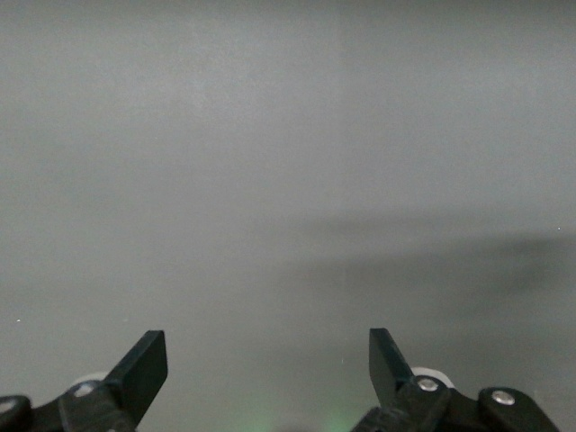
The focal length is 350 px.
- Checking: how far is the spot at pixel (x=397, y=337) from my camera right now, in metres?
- 0.616 m
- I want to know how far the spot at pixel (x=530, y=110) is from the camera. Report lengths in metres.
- 0.525 m
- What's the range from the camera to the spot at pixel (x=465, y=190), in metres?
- 0.554 m
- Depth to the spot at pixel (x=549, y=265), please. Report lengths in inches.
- 23.0 in
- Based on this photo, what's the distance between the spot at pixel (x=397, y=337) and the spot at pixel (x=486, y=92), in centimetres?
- 42.5 cm
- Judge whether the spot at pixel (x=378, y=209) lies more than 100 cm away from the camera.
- No
